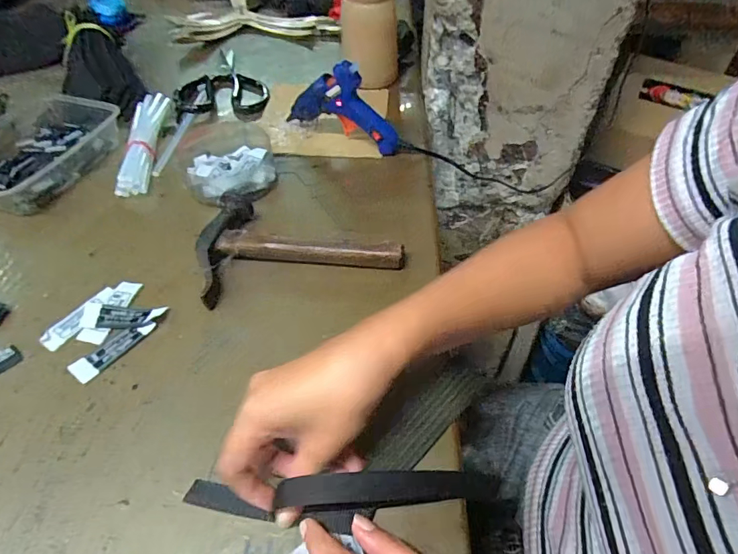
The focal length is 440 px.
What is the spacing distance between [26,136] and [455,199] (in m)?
0.546

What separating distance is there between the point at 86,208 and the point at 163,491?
33.3cm

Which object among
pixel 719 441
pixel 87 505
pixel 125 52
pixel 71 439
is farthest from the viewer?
pixel 125 52

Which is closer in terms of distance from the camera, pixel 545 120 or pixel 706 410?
pixel 706 410

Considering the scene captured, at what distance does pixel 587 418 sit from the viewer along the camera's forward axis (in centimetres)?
20.7

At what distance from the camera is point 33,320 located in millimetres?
389

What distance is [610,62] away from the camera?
0.489 m

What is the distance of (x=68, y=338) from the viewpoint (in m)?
0.375

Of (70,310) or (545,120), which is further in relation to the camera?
(545,120)

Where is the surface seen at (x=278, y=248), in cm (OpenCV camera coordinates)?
(-8.1, -2.5, 41.3)

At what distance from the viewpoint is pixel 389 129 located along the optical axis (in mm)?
519

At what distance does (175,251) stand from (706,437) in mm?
435

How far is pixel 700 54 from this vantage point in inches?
33.09

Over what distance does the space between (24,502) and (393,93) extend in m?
0.590

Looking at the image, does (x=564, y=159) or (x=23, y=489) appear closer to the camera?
(x=23, y=489)

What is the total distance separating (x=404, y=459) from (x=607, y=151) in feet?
2.246

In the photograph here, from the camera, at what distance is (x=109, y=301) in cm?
39.9

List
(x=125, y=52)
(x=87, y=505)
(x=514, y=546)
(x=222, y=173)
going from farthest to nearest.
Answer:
(x=125, y=52) → (x=222, y=173) → (x=514, y=546) → (x=87, y=505)

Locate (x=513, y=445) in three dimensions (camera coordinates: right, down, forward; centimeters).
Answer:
(14.7, 17.2, 43.5)

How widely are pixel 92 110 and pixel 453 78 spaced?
439 mm

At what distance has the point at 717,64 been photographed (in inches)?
33.58

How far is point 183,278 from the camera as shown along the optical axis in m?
0.418

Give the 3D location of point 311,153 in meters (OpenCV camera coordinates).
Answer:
(-0.067, -0.147, 0.542)
